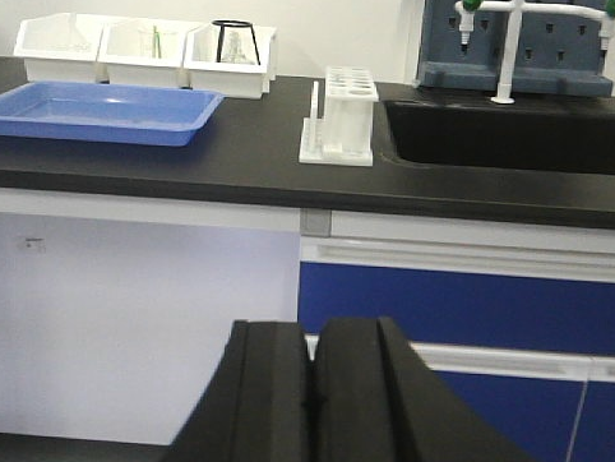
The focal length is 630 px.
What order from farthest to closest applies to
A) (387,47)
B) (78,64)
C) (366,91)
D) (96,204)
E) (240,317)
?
(387,47) > (240,317) > (78,64) > (366,91) > (96,204)

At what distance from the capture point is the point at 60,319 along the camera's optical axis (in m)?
1.274

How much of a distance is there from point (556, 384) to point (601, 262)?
18.2cm

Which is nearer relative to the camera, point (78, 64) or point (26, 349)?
point (78, 64)

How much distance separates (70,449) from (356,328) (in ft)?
4.756

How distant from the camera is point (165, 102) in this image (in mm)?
1065

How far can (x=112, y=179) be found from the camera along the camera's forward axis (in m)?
0.760

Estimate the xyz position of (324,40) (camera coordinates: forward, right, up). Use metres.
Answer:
(1.389, 0.038, 0.426)

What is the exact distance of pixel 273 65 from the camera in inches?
53.23

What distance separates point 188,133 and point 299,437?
0.804 meters

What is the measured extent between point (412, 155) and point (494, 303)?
504 mm

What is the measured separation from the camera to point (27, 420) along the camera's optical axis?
1375 millimetres

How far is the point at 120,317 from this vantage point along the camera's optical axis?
126.6 cm

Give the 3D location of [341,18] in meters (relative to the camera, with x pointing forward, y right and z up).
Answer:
(1.368, 0.074, 0.468)

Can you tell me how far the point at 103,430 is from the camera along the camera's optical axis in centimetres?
137.5

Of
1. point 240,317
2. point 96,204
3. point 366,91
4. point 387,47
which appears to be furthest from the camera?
point 387,47

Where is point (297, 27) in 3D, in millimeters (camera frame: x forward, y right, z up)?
(1382, -22, 453)

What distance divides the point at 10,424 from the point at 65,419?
4.82 inches

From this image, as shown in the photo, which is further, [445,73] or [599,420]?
[445,73]

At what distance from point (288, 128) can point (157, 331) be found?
0.530m

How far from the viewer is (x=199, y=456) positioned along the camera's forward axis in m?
0.081

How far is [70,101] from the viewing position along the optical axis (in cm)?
106.6

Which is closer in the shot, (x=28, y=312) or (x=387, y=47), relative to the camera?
(x=28, y=312)
